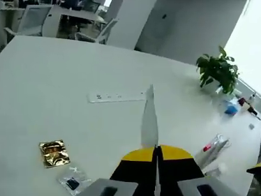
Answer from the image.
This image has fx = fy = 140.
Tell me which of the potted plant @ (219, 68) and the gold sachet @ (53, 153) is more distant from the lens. the potted plant
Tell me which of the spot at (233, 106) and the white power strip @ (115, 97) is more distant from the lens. the spot at (233, 106)
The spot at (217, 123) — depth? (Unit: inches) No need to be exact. 24 in
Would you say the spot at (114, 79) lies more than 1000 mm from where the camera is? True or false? false
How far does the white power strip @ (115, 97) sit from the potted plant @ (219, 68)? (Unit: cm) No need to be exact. 76 cm
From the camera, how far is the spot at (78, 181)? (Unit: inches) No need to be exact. 9 in
